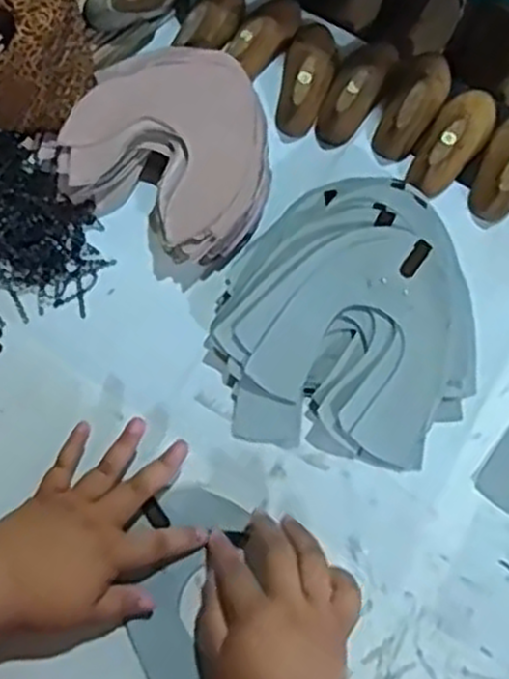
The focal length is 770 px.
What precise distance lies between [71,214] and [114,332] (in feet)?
0.383

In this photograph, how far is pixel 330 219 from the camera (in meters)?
0.665

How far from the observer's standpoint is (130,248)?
2.287 ft

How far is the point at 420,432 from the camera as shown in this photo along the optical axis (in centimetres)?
67.8

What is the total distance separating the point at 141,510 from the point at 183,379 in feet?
0.366

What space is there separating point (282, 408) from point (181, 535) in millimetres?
132

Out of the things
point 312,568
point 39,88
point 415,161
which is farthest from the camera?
point 415,161

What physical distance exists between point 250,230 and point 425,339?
18.4 cm

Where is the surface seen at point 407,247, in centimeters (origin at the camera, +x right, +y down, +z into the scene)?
(12.8, -8.0, 66.4)

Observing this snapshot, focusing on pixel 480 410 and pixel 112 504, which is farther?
pixel 480 410

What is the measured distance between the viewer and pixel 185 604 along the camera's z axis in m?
0.612

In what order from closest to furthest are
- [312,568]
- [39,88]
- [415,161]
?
1. [312,568]
2. [39,88]
3. [415,161]

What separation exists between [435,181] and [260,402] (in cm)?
27.8

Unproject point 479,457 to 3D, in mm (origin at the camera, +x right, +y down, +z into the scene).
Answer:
(185, 94, 689)

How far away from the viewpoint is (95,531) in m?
0.575

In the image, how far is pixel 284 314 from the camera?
2.148ft

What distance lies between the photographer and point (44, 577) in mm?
521

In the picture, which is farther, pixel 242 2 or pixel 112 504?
pixel 242 2

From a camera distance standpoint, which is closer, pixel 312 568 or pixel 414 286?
pixel 312 568

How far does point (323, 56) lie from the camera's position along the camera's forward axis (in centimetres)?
75.0

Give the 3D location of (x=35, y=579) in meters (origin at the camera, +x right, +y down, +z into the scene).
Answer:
(-0.144, 0.154, 0.515)

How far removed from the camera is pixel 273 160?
74.3 cm

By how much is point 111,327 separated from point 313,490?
8.48 inches
